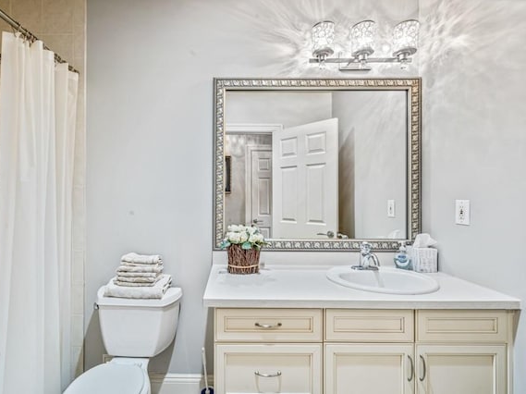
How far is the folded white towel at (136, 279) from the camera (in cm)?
164.0
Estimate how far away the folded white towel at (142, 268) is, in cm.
165.1
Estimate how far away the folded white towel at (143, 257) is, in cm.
168.2
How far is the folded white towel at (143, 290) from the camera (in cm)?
160.7
